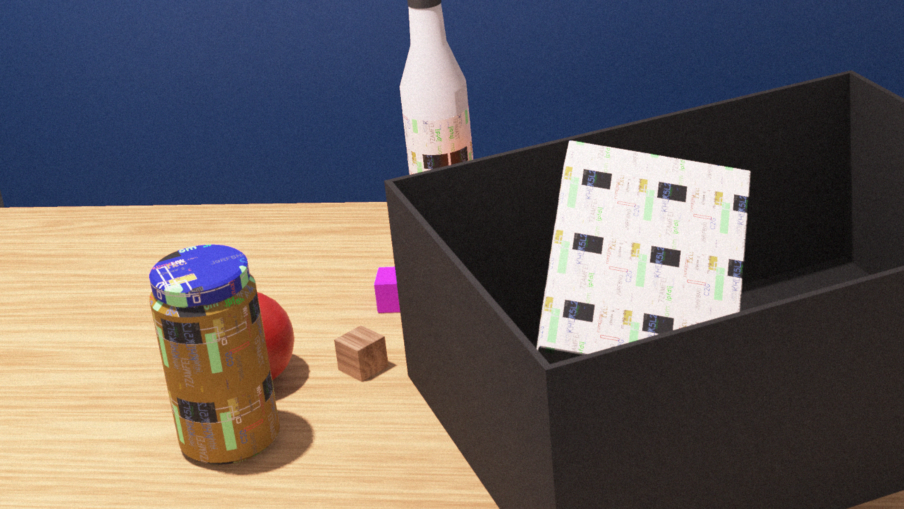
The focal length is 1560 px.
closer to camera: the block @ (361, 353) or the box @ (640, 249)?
The box
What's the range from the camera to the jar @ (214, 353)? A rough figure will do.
1.1 m
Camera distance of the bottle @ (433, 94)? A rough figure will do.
1.4 m
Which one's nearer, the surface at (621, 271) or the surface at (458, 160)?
The surface at (621, 271)
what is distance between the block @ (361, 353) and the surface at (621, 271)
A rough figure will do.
0.3 m
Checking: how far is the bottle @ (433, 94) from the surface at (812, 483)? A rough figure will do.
0.5 m
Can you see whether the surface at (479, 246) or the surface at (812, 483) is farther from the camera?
The surface at (479, 246)
